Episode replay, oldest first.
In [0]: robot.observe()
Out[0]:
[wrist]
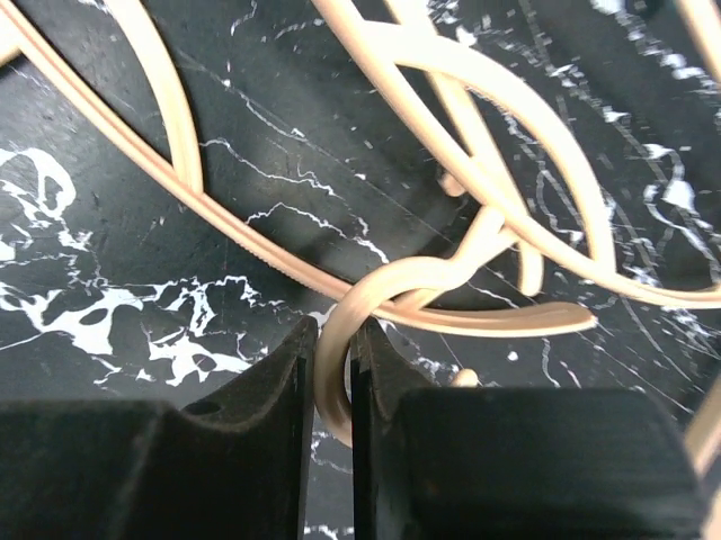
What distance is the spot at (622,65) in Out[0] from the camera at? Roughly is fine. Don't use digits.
twenty centimetres
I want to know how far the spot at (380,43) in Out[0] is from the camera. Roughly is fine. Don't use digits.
twelve centimetres
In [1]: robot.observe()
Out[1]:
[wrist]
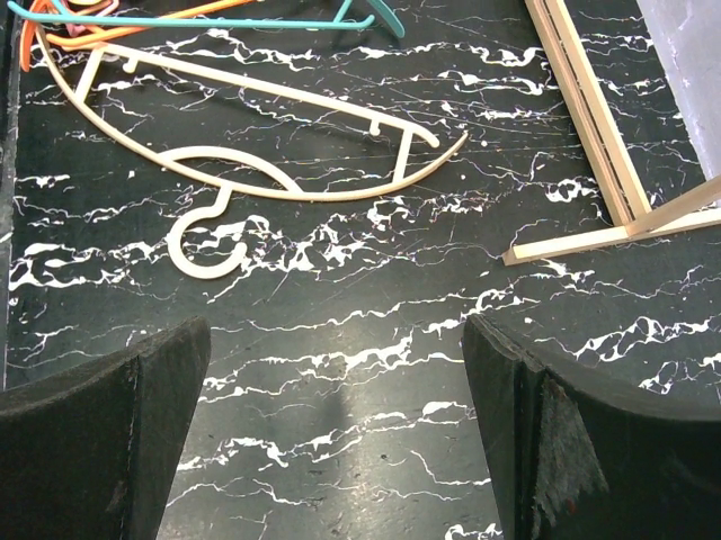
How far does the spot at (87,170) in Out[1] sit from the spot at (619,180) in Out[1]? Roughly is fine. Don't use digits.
fifty-one centimetres
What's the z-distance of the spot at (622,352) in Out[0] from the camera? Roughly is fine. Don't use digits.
twenty-four centimetres
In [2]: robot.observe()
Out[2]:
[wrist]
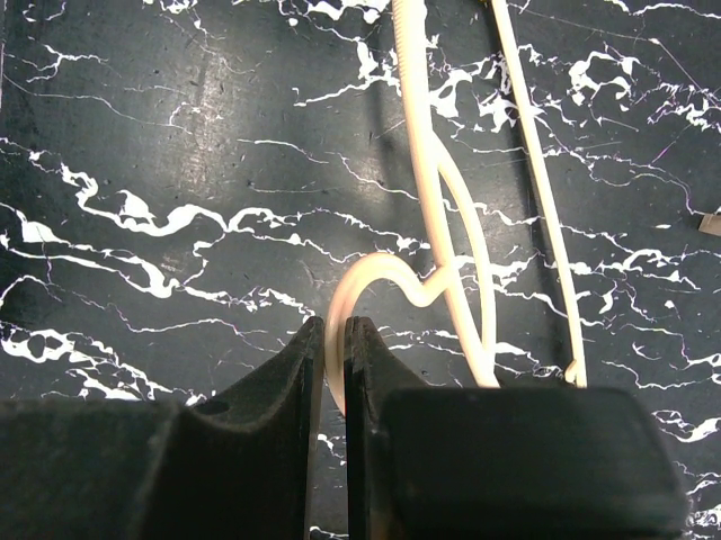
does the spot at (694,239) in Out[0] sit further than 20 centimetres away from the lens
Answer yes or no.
yes
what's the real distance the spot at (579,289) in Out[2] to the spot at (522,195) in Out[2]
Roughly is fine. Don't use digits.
eight centimetres
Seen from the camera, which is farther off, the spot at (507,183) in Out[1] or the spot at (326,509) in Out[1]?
the spot at (507,183) in Out[1]
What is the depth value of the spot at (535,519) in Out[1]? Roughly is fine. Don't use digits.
nine centimetres
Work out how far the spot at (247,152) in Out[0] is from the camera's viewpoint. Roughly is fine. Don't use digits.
sixteen centimetres
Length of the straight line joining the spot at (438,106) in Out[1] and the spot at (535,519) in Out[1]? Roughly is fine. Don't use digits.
forty-four centimetres
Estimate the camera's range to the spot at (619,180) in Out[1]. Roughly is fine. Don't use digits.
forty-five centimetres
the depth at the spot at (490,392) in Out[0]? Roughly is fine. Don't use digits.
three centimetres
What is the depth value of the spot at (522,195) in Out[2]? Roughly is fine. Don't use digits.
twenty-eight centimetres
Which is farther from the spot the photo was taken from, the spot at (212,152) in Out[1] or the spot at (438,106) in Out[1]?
the spot at (438,106) in Out[1]
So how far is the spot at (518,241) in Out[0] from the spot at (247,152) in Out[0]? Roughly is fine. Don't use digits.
eleven centimetres
